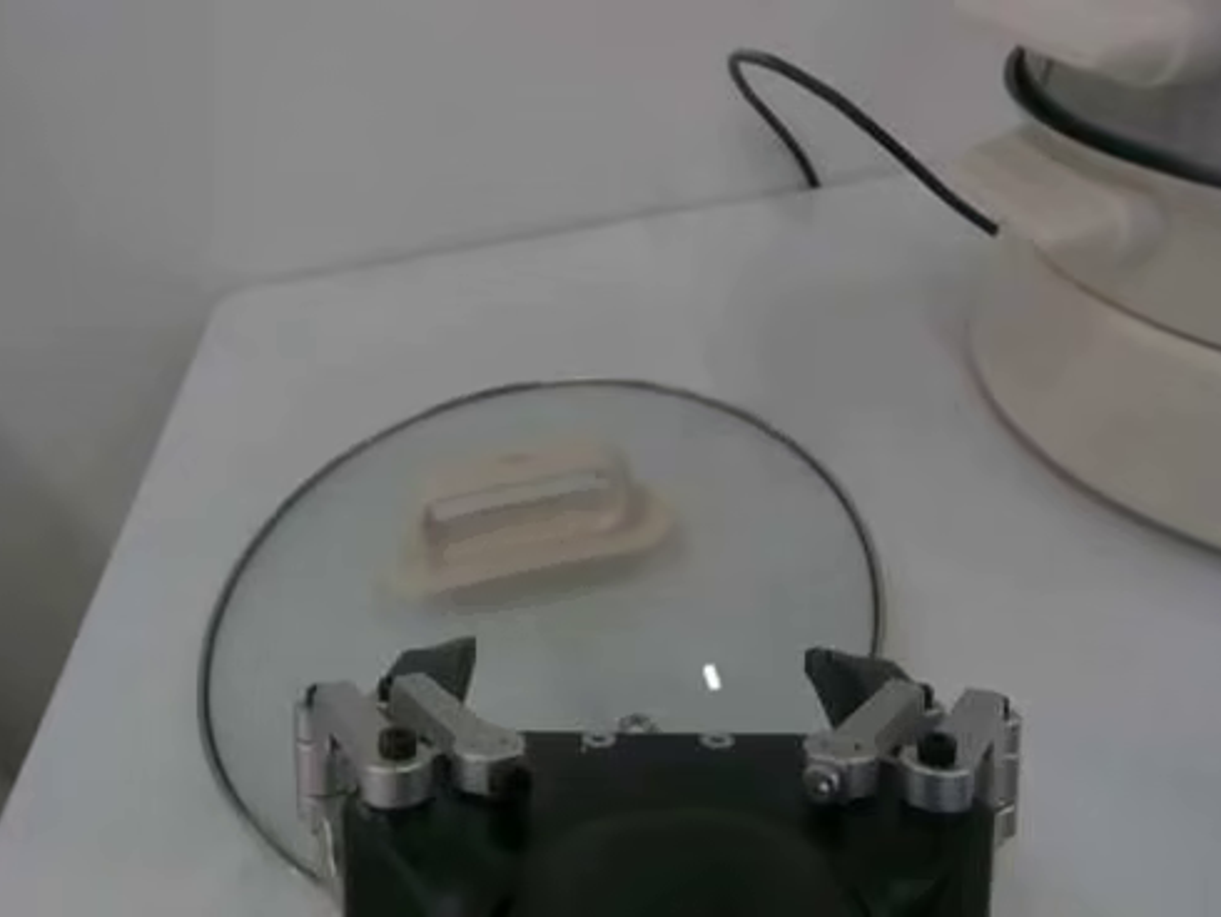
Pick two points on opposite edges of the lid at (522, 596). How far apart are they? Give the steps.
True span: about 27.9 cm
Opposite edges: (202, 686), (847, 505)
Span in pixels = sqrt((847 - 202)^2 + (686 - 505)^2) = 670 px
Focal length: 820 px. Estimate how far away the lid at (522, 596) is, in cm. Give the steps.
Depth = focal length * true span / span in pixels = 820 * 27.9 / 670 = 34.1 cm
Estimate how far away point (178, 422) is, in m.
0.475
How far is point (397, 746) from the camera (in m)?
0.151
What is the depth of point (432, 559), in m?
0.318
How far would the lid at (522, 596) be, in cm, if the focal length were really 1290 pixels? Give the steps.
Depth = focal length * true span / span in pixels = 1290 * 27.9 / 670 = 53.7 cm
